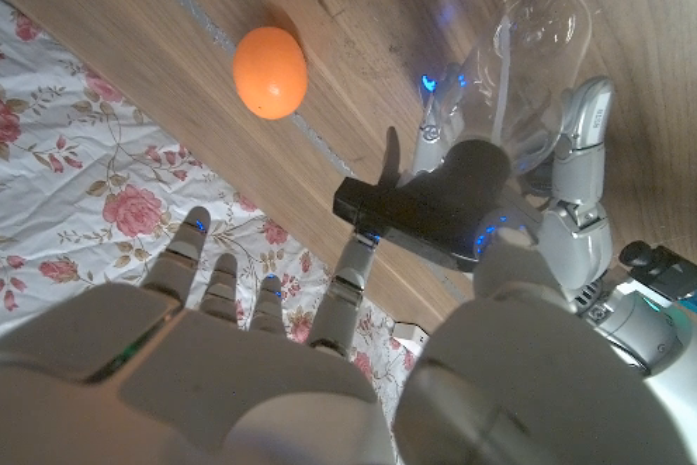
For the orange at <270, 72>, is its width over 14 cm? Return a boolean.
false
